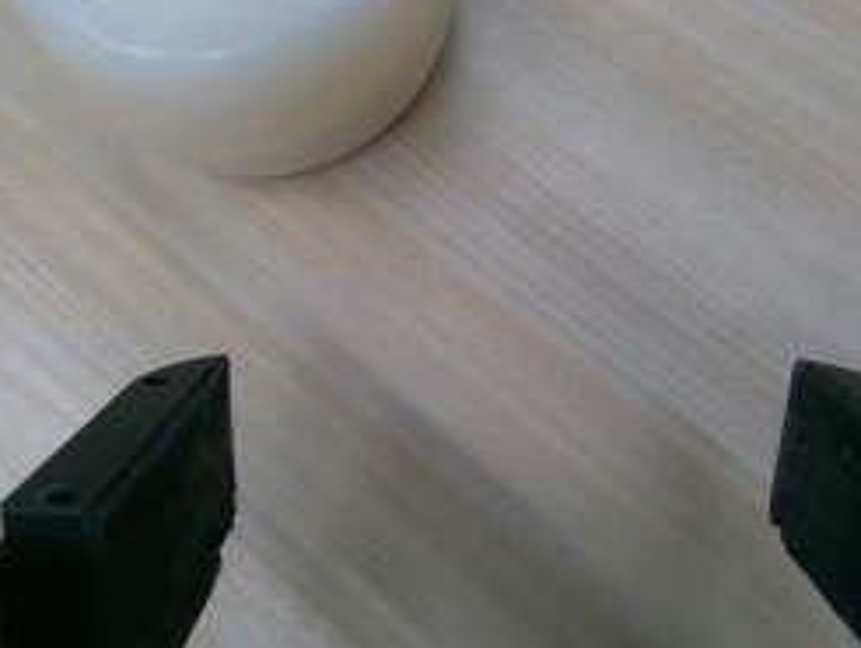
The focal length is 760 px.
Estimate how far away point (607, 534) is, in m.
0.117
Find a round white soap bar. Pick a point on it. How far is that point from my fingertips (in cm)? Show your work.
Where the fingertips would meet: at (489, 387), depth ≈ 11.2 cm
Round white soap bar: at (246, 36), depth ≈ 9.7 cm
Ahead = object depth − fingertip depth = 9.7 − 11.2 = -1.5 cm
Right of the fingertips ≈ -3.2 cm
Down from the fingertips ≈ -4.6 cm
Straight-line distance = √(ahead² + right² + down²) = √((-1.5)² + (-3.2)² + (-4.6)²) = 5.8 cm
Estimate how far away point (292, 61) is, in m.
0.099
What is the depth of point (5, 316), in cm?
13.1
